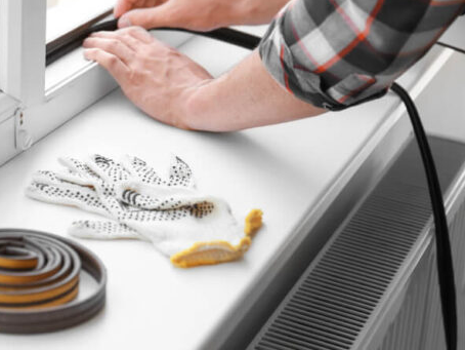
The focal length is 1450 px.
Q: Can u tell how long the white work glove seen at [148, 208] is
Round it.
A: approximately 0.2 m
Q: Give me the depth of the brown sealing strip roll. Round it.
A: approximately 1.2 m
